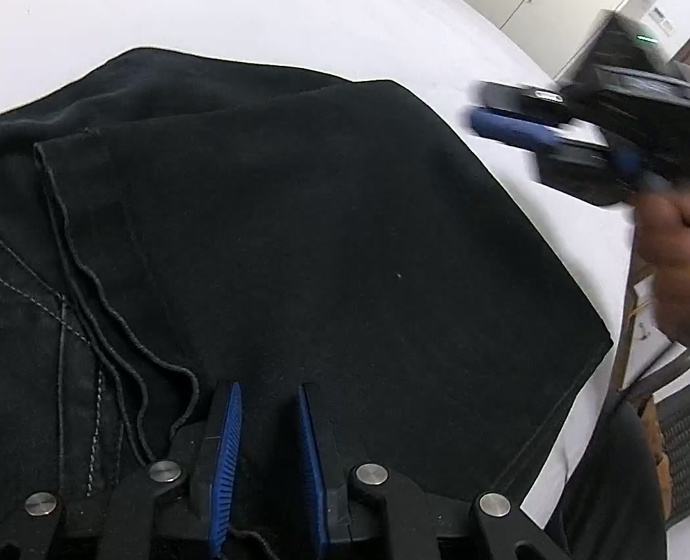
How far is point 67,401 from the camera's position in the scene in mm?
104

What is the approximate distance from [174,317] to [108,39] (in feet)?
0.75

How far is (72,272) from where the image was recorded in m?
0.13

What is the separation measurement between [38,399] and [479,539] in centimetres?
12.8

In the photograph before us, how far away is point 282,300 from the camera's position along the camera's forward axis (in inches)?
6.29

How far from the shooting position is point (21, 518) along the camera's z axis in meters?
0.06

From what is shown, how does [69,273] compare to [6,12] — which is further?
[6,12]

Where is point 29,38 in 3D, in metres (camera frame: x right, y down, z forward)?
(-0.206, -0.175, 0.188)

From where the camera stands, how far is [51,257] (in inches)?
4.96

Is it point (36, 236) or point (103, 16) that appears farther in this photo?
point (103, 16)

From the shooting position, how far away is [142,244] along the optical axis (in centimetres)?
14.6

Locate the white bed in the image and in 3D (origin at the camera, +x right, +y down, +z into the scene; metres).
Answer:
(48,0), at (-0.230, -0.242, 0.218)

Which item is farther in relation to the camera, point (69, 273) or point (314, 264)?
point (314, 264)

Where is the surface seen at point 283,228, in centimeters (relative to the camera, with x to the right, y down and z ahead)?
(-2.6, -2.2, 17.6)

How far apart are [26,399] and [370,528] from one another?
10.9 cm

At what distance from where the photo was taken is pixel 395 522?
0.07 metres

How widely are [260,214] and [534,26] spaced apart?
2.68 m

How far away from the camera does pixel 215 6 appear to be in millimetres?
317
